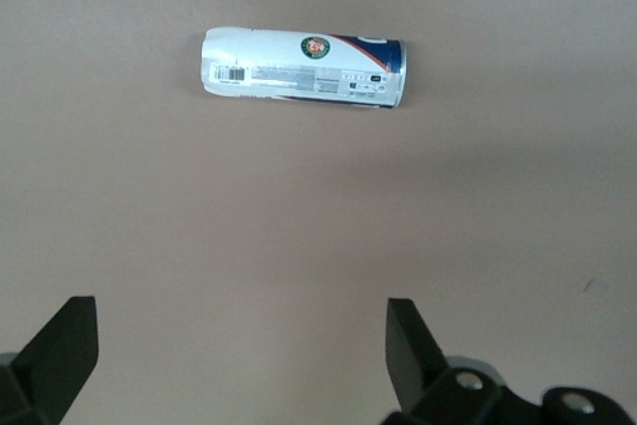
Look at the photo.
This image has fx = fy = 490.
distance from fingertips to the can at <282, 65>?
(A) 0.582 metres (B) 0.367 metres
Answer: (B) 0.367 metres
